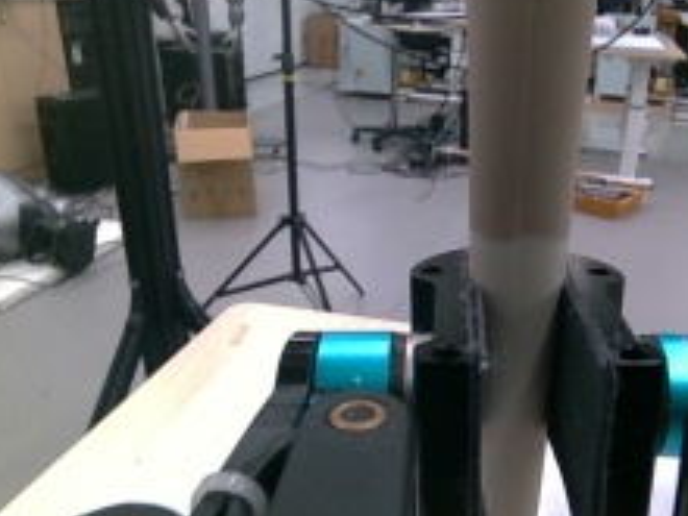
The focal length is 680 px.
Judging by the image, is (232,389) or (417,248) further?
(417,248)

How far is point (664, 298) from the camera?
7.082 feet

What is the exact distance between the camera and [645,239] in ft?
8.699

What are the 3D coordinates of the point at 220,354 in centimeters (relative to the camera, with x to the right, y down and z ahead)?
(-11.7, 9.5, 68.2)

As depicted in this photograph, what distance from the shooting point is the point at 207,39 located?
11.643ft

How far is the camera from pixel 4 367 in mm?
1876

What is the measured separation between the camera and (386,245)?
2586 millimetres

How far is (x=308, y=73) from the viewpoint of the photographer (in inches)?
224.16

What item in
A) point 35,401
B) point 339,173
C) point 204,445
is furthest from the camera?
point 339,173

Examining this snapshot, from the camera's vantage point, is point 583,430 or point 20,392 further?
point 20,392

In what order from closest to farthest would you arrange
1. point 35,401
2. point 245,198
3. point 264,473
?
point 264,473
point 35,401
point 245,198

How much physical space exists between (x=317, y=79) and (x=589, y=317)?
572.1 cm

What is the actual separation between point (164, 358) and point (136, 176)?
402mm

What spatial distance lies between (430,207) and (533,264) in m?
2.930

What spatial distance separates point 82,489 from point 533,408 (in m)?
0.496

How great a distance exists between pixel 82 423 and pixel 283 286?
719 millimetres

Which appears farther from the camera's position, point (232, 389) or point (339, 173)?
point (339, 173)

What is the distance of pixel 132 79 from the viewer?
1.336 meters

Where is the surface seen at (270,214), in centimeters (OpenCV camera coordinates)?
(-29.4, -18.1, 292.1)

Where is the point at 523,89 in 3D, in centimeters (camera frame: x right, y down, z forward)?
(2.0, -1.9, 7.3)

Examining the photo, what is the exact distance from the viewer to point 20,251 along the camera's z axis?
7.807 feet

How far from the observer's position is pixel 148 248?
1.452 meters

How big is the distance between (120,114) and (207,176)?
1494 millimetres
